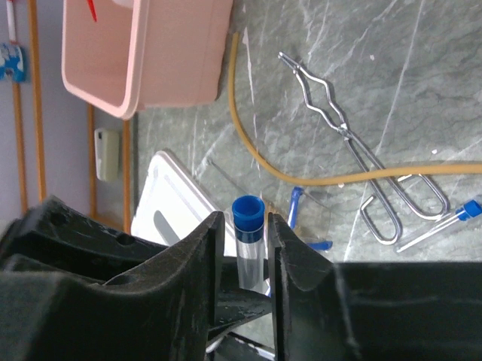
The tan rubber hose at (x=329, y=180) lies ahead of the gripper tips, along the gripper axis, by 14.7 centimeters.
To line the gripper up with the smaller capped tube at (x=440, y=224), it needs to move 16.7 centimeters to the right.
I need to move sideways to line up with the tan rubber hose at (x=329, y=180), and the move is 8.2 centimeters to the right.
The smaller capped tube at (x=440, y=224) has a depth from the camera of 29.0 centimeters.
